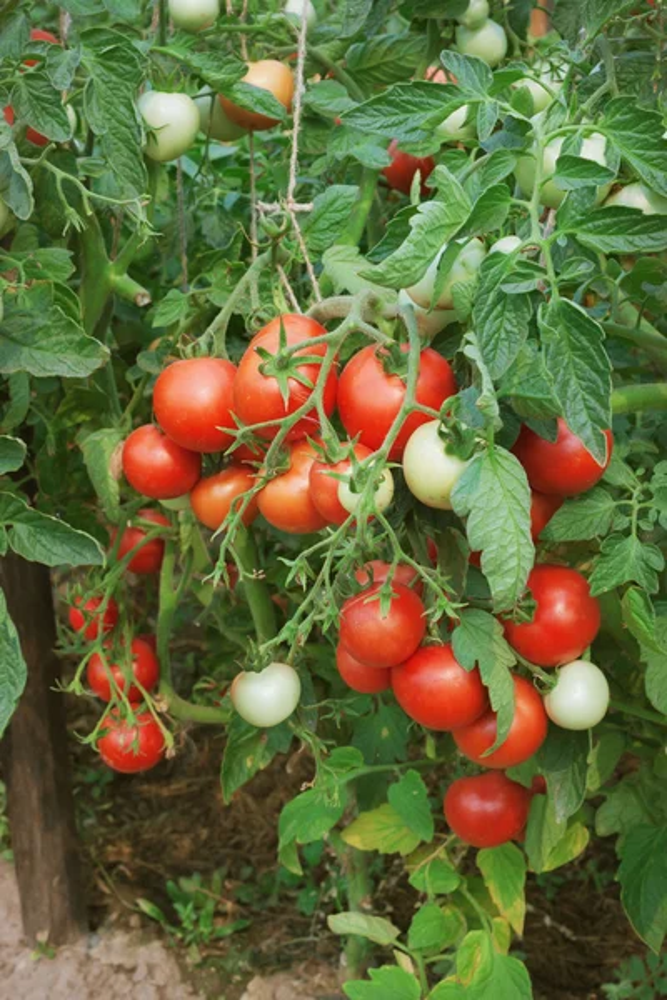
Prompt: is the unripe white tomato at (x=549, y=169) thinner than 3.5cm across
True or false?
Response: False.

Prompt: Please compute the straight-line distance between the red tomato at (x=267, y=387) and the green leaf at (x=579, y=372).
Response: 19.5cm.

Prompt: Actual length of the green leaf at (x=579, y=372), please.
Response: 9.3cm.

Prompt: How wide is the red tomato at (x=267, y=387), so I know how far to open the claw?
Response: 5.9cm.

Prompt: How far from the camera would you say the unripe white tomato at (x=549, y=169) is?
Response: 97.2cm.

